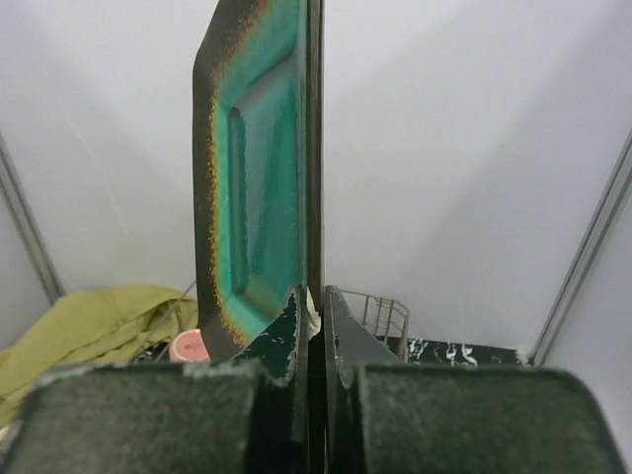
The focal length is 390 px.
1. the camera and the plate near (253, 168) more than 40 cm apart? Answer yes or no.
no
2. I'd like the distance from the camera to the surface at (80, 346). Round it.
82 cm
3. Which is further off, the surface at (422, 93) or the surface at (243, 312)?
the surface at (422, 93)
4. Need depth of the surface at (173, 408) from the camera. Round it.
3 cm
5. Between the surface at (33, 366) and the surface at (598, 116), which is further from where the shot was taken?
the surface at (33, 366)
